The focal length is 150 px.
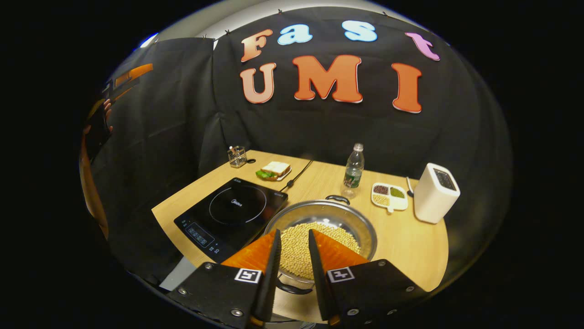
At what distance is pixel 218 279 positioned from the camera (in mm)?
57

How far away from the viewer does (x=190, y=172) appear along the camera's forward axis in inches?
35.95

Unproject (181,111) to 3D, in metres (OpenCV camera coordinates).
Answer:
(-0.784, -0.555, 0.776)

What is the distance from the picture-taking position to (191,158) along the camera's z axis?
3.034ft

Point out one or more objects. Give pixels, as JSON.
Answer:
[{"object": "counter", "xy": [406, 242]}, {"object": "pot", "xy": [321, 228]}, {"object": "induction cooktop", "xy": [230, 212]}]

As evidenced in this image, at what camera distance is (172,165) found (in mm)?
794

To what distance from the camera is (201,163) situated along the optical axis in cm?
98.7

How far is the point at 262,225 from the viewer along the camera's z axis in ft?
1.178

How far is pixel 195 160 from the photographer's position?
95.0cm

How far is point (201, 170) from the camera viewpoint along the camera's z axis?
989 mm

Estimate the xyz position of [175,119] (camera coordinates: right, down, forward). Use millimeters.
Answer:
(-819, -477, 765)
